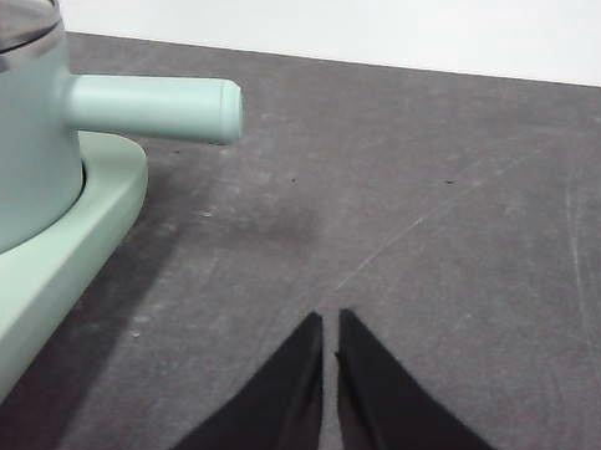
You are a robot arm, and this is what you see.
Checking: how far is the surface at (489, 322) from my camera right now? 0.319 meters
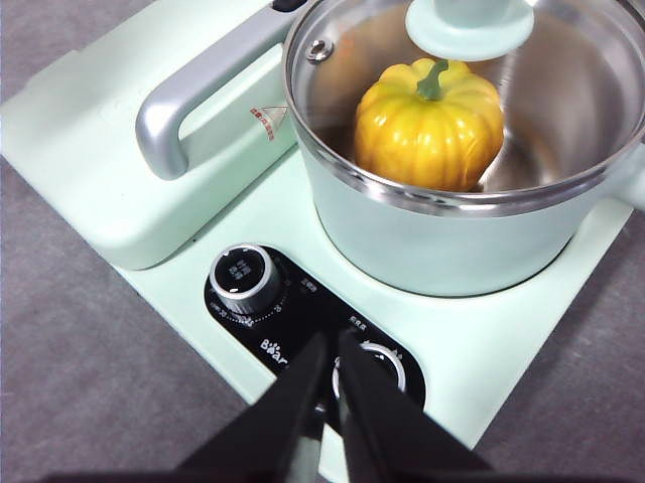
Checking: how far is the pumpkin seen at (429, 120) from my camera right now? 0.225 meters
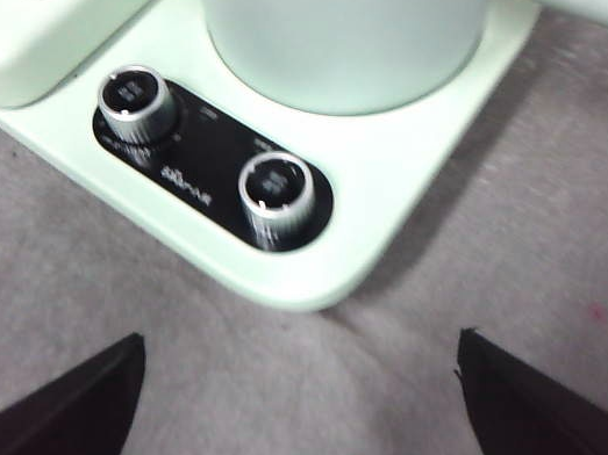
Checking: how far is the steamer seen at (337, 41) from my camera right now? 0.220 meters
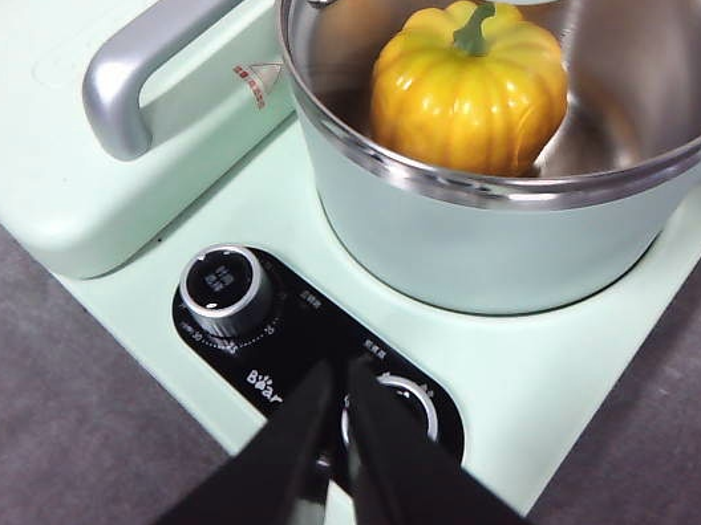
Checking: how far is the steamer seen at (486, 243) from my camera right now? 0.190 meters
